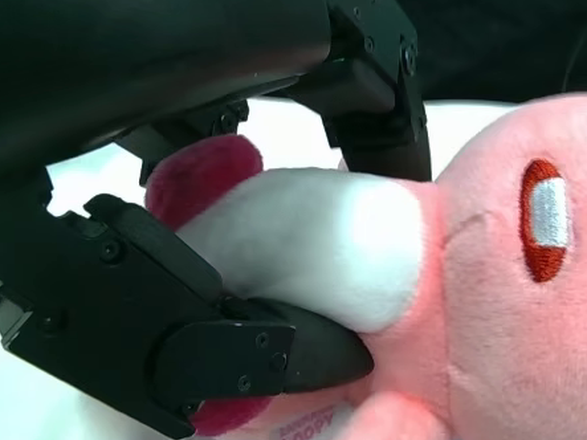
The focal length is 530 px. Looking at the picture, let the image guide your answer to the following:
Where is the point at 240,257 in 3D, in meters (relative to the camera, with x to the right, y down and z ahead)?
(-0.010, 0.008, 0.107)

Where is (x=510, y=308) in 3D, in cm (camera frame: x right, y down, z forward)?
(3.8, 1.6, 9.0)

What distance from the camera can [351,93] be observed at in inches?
5.00

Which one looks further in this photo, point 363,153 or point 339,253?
point 363,153

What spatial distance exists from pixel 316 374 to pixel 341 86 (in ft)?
0.215

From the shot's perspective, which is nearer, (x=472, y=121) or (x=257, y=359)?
(x=257, y=359)

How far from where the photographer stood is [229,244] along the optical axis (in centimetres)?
10.8

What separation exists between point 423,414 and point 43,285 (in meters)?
0.072

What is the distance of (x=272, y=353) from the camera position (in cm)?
9.6

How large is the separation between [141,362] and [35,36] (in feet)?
0.163

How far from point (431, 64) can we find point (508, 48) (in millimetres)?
117

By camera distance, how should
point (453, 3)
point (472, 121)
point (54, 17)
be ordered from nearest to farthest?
point (54, 17), point (472, 121), point (453, 3)

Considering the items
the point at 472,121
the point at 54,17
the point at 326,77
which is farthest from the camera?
the point at 472,121

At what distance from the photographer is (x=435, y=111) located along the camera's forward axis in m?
0.496

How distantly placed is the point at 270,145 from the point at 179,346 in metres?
0.346

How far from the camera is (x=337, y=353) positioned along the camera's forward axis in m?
0.107

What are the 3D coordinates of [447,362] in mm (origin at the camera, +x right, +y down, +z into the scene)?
(30, 28, 101)

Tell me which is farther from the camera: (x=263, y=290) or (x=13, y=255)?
(x=263, y=290)

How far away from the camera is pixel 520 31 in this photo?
738mm

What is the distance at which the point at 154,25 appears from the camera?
6.5 cm

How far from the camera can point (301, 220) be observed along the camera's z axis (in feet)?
0.346

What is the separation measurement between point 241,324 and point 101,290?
0.024m

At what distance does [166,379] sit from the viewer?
86 millimetres
